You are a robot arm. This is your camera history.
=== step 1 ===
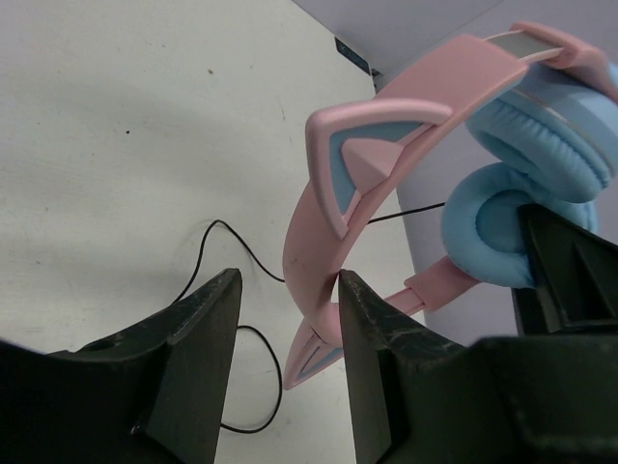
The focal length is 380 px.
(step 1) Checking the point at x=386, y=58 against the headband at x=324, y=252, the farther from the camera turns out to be the point at x=386, y=58.
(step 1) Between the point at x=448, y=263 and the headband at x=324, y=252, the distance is 0.147 m.
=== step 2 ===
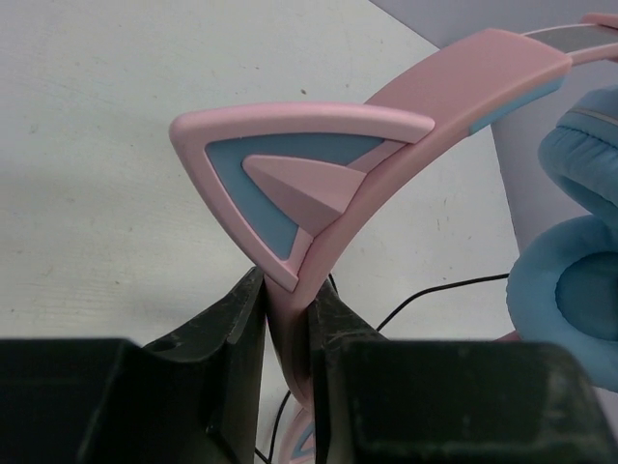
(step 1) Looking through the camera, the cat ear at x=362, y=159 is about 0.115 m away.
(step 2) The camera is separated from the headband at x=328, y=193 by 0.088 m.
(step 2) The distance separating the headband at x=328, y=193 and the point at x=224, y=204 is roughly 0.024 m.
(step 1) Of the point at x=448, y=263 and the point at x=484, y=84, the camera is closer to the point at x=484, y=84.
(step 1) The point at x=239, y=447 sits 0.322 m from the camera.
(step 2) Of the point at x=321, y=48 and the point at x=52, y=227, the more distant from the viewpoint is the point at x=321, y=48.
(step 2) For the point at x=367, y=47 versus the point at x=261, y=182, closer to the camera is the point at x=261, y=182.
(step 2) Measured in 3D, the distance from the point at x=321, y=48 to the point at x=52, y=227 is 0.352 m.
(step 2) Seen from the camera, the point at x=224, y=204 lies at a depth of 0.087 m.
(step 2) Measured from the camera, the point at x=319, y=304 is 0.103 m away.
